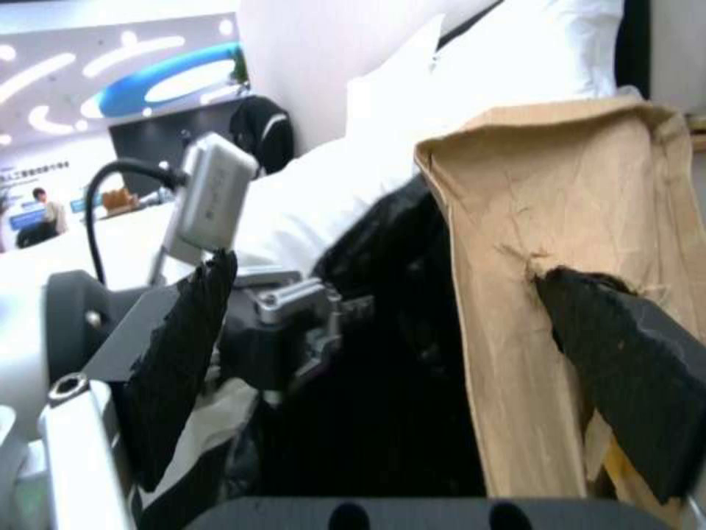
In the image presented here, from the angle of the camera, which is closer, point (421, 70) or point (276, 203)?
point (276, 203)

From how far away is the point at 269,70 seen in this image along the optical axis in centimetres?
266.4

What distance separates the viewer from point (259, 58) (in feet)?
8.99

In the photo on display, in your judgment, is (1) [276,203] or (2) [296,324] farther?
(1) [276,203]

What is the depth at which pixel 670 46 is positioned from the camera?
954 mm

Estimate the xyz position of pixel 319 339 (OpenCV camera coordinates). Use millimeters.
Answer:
(-21, 34, 219)

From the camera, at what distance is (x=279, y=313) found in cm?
19.3

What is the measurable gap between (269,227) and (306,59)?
6.477ft

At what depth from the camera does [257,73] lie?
2848mm

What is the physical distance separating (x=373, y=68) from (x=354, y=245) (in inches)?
65.51

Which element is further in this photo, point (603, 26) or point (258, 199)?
point (603, 26)

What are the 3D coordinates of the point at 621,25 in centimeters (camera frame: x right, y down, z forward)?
(73.6, -49.7, 98.2)

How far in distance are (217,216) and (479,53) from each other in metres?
1.14

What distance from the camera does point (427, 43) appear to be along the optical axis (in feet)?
4.71

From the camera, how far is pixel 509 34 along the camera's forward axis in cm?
103.5

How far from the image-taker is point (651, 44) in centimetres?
98.6

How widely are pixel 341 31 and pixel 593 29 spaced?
127.0 centimetres

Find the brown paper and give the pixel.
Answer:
(560, 243)
